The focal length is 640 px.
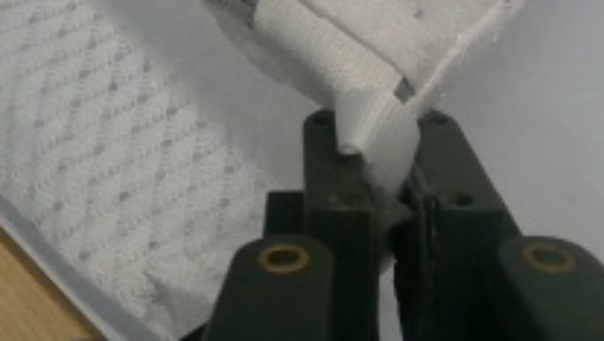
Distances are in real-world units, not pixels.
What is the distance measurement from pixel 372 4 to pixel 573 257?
5.0cm

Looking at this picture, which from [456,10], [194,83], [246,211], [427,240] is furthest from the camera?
[194,83]

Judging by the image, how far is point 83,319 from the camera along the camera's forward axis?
0.154m

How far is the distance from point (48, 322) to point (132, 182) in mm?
43

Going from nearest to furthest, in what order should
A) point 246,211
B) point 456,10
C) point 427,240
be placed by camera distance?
point 427,240 → point 456,10 → point 246,211

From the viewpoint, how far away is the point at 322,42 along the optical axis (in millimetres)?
96

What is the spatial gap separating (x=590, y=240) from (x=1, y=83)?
14.9 cm

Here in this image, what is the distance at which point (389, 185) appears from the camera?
0.090 metres

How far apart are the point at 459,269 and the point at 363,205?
0.045 ft

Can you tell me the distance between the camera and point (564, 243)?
0.072m

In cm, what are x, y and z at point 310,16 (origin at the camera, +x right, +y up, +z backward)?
(0.1, 2.4, -9.8)

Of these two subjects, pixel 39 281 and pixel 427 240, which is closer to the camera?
pixel 427 240

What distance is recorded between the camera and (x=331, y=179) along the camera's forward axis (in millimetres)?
84

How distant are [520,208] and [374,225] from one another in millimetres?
76

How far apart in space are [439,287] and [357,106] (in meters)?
0.028

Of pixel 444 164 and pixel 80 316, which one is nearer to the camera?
pixel 444 164

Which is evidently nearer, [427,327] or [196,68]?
[427,327]

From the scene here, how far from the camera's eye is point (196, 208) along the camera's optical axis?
0.138 meters

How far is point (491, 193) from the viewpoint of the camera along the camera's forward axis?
0.079m

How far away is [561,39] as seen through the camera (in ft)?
0.501

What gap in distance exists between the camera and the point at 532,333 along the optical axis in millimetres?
60

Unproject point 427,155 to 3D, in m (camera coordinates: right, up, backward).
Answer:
(0.018, 0.002, -0.088)

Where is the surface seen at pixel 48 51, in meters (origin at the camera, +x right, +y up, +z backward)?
(-0.066, 0.031, -0.165)
